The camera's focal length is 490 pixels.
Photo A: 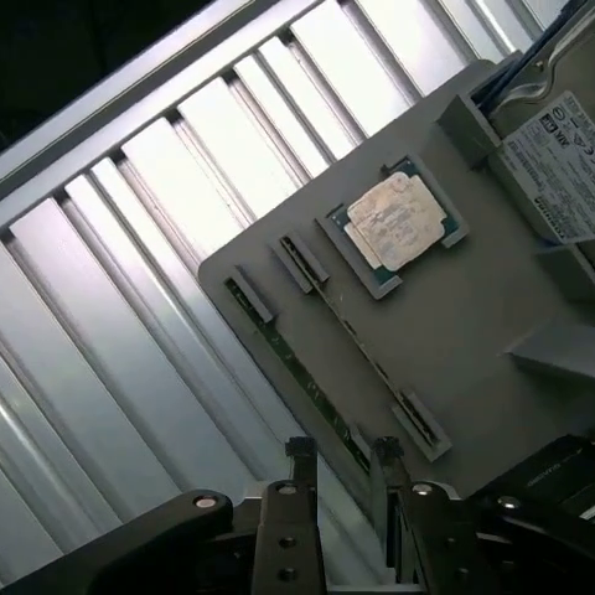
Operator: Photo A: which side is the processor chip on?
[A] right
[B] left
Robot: [A] right
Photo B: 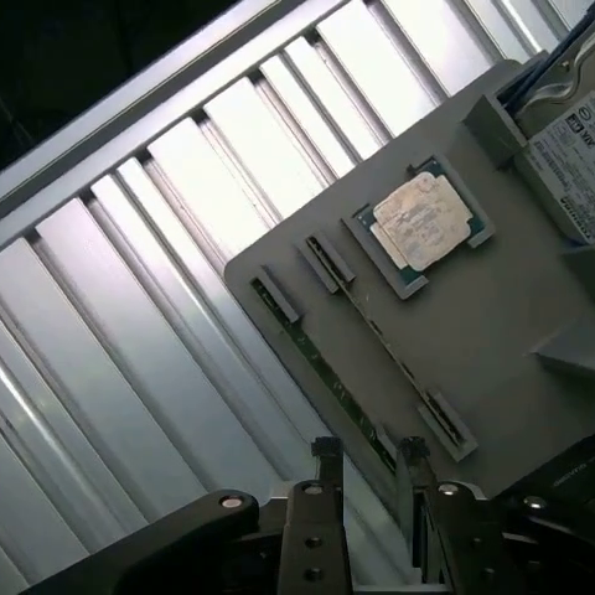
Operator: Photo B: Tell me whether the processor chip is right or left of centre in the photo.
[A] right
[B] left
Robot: [A] right
